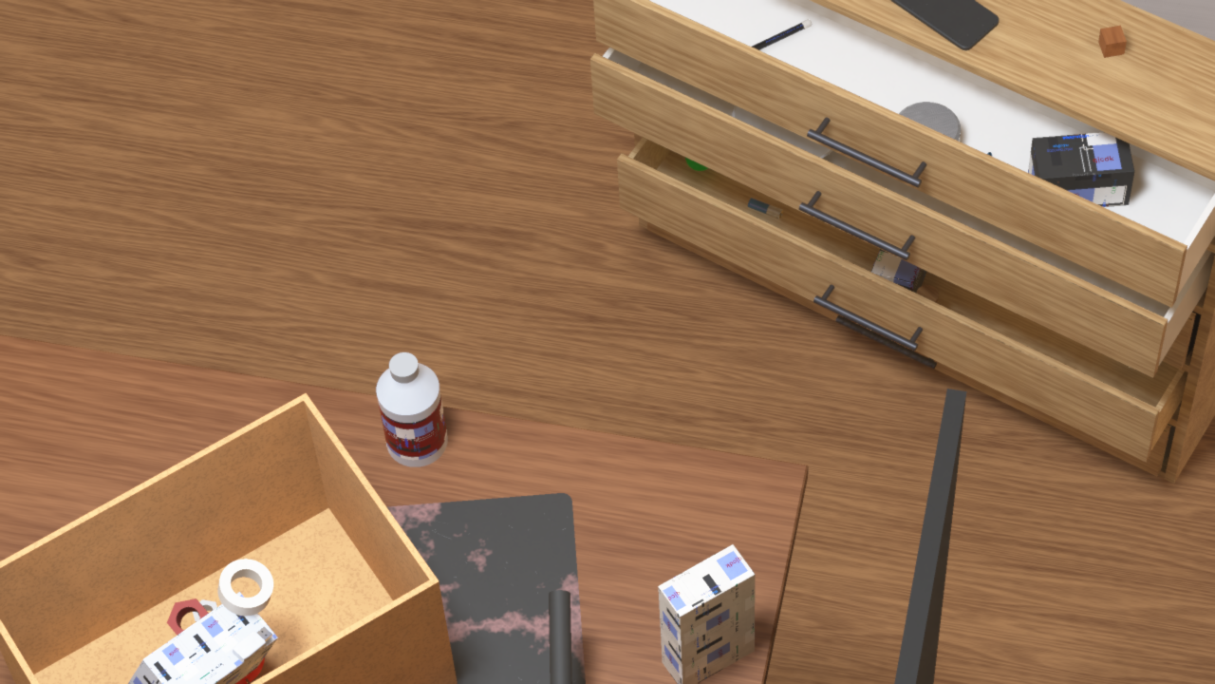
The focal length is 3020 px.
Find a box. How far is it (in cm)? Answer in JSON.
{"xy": [707, 617], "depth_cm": 298.6}
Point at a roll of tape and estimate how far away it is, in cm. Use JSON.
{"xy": [238, 601], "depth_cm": 297.4}
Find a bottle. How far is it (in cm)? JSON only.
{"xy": [412, 411], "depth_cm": 315.7}
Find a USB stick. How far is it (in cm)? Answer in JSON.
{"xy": [252, 644], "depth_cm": 296.6}
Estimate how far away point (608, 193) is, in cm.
454.3
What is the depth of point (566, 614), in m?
3.009
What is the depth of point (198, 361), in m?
4.407
